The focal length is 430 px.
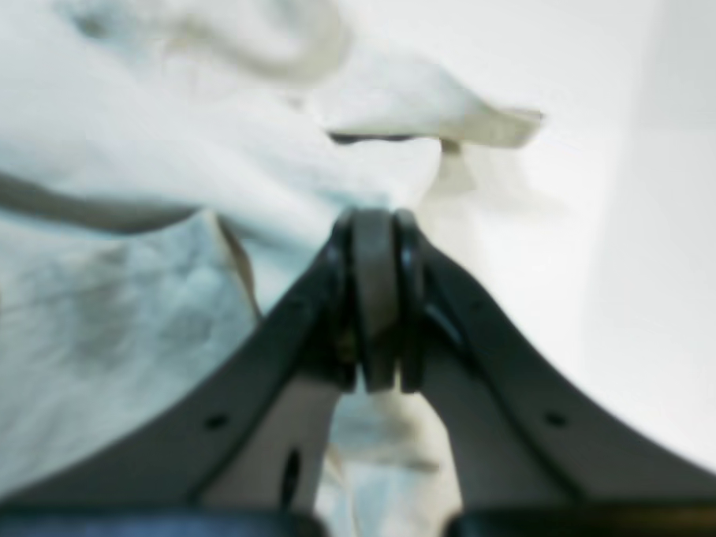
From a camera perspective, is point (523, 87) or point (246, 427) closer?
point (246, 427)

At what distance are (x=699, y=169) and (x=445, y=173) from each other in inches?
5.62

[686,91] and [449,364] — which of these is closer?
[449,364]

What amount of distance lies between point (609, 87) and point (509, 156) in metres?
0.077

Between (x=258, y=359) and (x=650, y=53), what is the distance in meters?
0.290

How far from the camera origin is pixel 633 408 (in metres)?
0.191

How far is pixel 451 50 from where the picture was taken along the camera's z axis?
239mm

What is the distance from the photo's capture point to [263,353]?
0.241 ft

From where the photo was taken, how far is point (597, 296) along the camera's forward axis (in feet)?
0.673

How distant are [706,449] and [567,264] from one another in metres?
0.106

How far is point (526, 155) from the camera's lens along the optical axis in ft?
0.732

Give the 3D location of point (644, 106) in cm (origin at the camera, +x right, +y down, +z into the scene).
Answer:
(16.2, -9.2, 23.2)

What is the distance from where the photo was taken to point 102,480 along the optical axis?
5.0 centimetres

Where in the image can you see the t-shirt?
[80, 184]

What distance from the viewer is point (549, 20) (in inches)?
9.63

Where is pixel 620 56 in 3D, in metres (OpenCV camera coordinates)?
(0.153, -0.123, 0.240)

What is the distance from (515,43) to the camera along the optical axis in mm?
240

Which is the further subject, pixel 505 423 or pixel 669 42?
pixel 669 42
